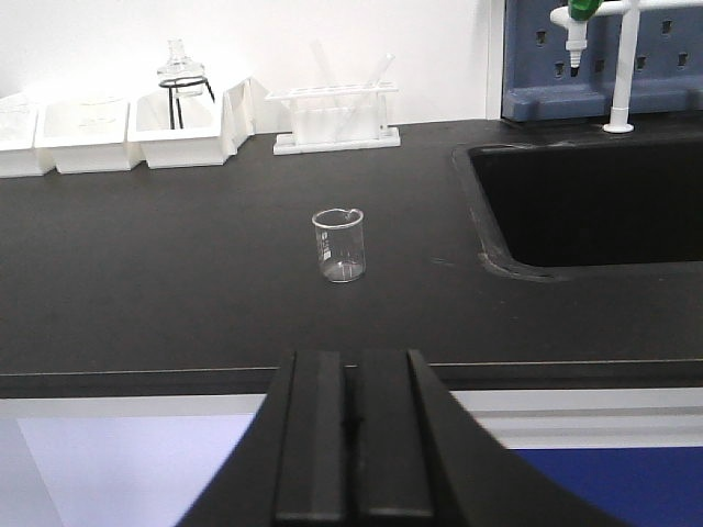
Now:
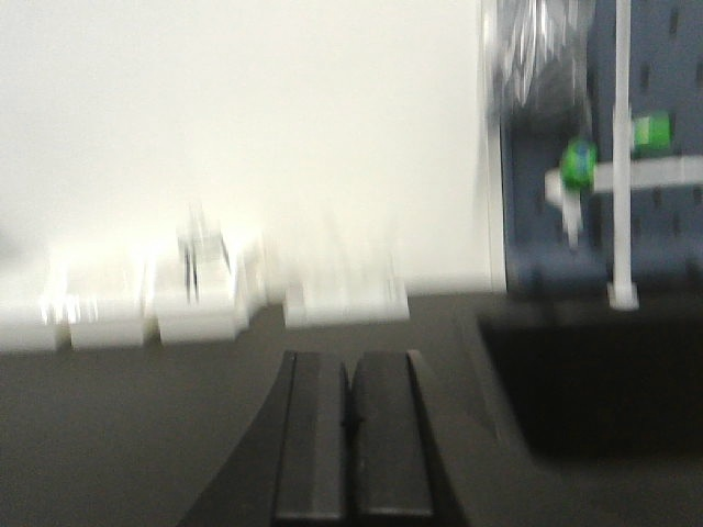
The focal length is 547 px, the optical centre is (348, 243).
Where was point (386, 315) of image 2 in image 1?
[377, 148]
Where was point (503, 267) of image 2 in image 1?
[499, 100]
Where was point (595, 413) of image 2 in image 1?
[577, 239]
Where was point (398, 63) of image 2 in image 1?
out of view
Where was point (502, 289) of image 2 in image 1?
[496, 122]
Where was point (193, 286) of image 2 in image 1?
[177, 117]
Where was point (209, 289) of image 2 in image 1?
[194, 123]
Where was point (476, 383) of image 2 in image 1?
[465, 206]
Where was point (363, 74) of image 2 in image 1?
out of view
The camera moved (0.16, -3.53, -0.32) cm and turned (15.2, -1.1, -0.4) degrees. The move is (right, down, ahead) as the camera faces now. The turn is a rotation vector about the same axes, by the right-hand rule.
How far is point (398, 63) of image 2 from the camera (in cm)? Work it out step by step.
In image 1: out of view, so can't triangulate
Depth ≈ 100.1 cm
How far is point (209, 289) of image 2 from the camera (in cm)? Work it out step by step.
In image 1: (194, 123)
Lens distortion: small
With the camera's turn undone = (194, 123) rotated by (-15.2, 1.1, 0.4) degrees = (209, 269)
Shift in y = 269 − 289 = -20 px
Pixels from centre = 269 − 243 = 26 px
Depth = (focal length × move down − pixels from centre × move ahead) / shift = (547 × (-3.53) − 26 × (-0.32)) / (-20) = (-1930.91 − (-8.32)) / (-20) = -1922.59 / (-20) = 96.1 cm
